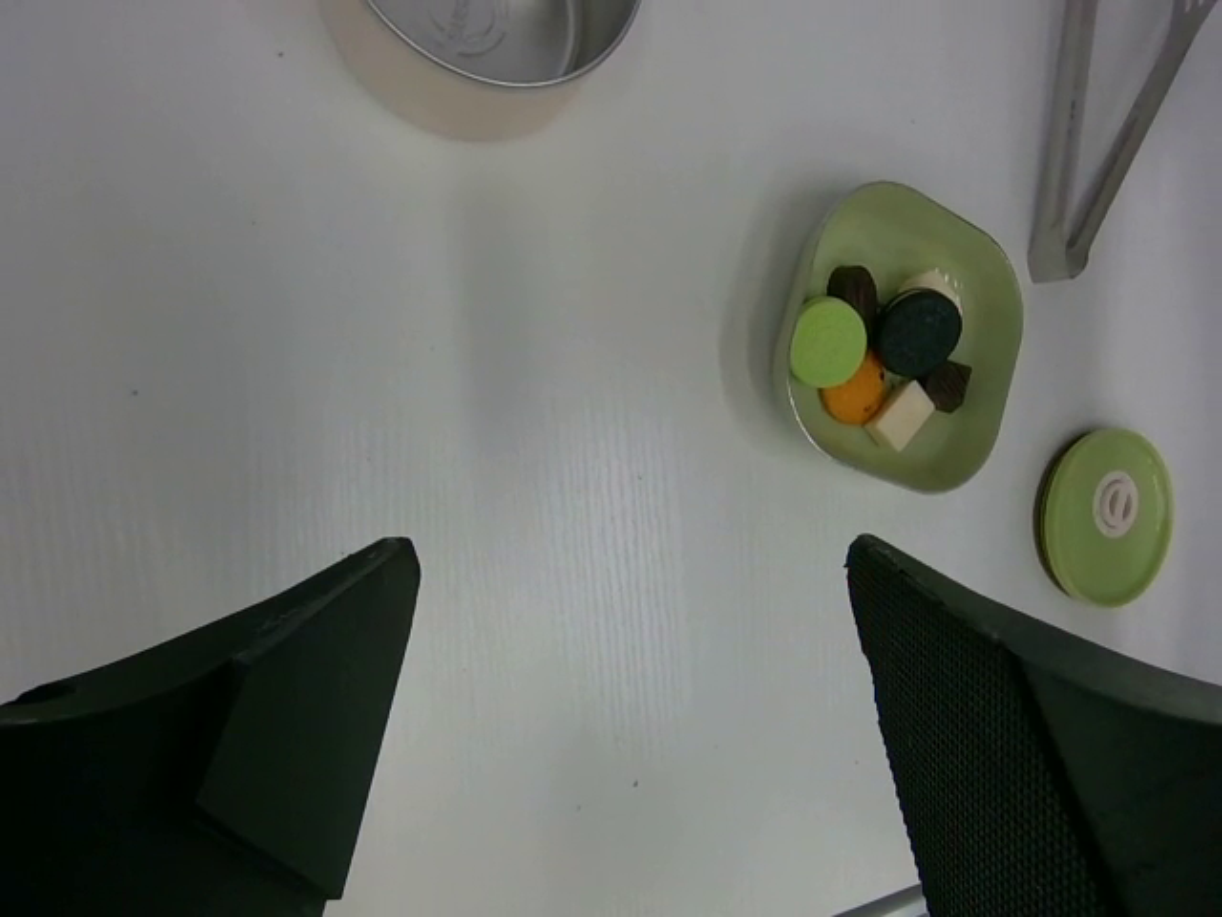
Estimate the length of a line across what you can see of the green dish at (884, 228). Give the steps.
Physical size ≈ 14.2 cm
Opposite edges: (861, 471), (944, 208)
Apparent size = √((944 − 861)² + (471 − 208)²) = 276 px
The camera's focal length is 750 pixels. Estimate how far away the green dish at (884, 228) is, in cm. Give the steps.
Distance = focal length × physical size / apparent size = 750 × 14.2 / 276 = 38.6 cm
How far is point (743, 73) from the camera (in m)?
0.368
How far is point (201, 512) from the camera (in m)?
0.282
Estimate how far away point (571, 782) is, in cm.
34.5
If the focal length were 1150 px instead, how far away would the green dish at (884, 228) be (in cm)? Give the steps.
Distance = focal length × physical size / apparent size = 1150 × 14.2 / 276 = 59.2 cm
